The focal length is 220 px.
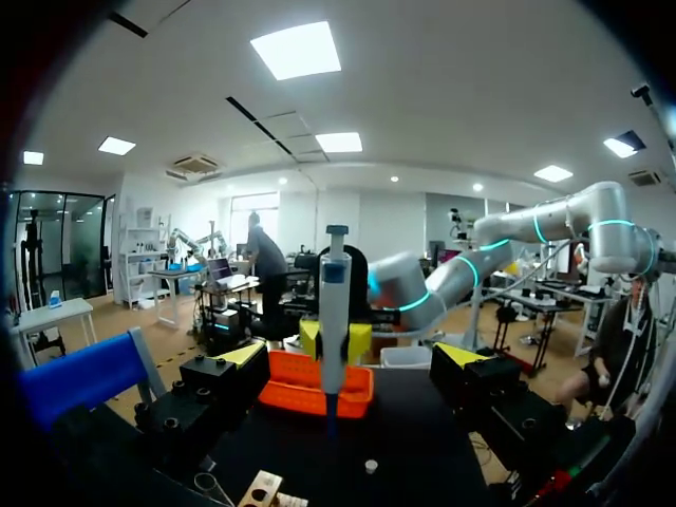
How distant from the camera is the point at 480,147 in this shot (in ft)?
8.198

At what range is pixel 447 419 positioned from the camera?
1.314 ft

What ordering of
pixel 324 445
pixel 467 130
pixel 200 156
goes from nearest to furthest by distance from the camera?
pixel 324 445
pixel 467 130
pixel 200 156

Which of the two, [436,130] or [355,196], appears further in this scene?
[355,196]

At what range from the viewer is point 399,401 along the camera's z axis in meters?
0.493

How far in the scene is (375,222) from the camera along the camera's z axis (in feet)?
16.925

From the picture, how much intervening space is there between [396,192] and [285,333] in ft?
14.568

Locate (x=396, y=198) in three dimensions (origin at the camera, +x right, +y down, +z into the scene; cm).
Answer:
(114.0, -157.7, 509.6)

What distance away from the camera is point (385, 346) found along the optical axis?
89.17 inches

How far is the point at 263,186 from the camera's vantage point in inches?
186.90

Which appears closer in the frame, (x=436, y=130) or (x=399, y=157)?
(x=436, y=130)

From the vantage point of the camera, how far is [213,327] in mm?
1870

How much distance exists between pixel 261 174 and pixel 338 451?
14.591ft

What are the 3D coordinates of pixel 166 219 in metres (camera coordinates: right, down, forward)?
(-3.952, -0.982, 3.605)

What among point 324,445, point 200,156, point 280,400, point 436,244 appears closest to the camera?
point 324,445

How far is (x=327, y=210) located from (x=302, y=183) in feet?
3.032

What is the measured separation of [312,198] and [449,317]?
399.1cm

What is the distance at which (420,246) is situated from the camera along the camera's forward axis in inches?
202.69

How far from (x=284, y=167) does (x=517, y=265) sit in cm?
467.0

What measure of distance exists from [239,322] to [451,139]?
3.643 metres

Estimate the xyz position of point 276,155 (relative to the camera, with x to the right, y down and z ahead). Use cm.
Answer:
(-120.6, -181.0, 329.0)

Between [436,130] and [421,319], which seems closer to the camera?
[421,319]

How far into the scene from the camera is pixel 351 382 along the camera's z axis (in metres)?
0.556
